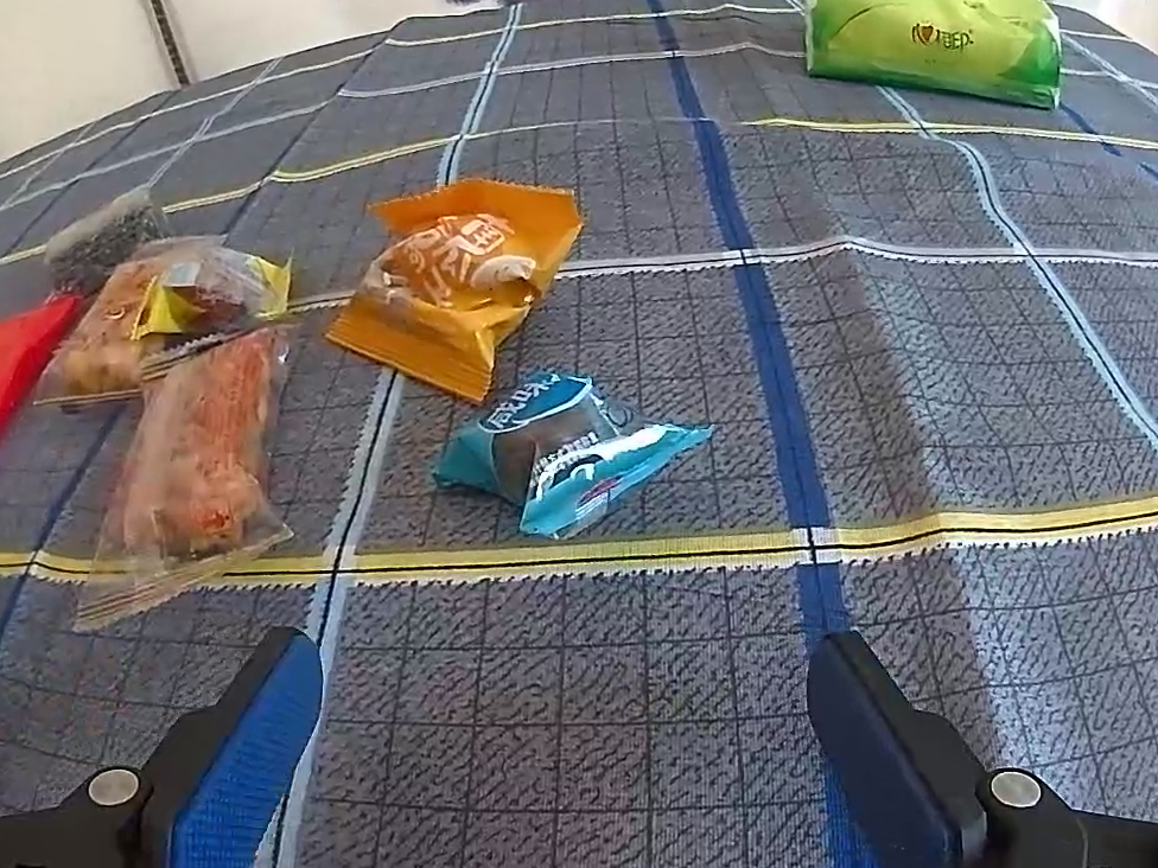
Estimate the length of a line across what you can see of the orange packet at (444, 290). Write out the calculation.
Physical size ≈ 6.0 cm
Endpoints: (409, 376), (490, 180)
Size in the image = sqrt((490 - 409)^2 + (376 - 180)^2) = 212 px
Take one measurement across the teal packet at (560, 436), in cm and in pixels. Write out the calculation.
Physical size ≈ 3.3 cm
Endpoints: (521, 383), (611, 504)
Size in the image = sqrt((611 - 521)^2 + (504 - 383)^2) = 151 px
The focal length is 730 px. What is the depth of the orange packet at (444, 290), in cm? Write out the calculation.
Distance = focal length * physical size / size in the image = 730 * 6.0 / 212 = 20.7 cm
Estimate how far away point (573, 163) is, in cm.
27.5
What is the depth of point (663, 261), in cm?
22.5
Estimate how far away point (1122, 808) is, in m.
0.093
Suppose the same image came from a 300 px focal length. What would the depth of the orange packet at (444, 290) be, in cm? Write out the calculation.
Distance = focal length * physical size / size in the image = 300 * 6.0 / 212 = 8.5 cm
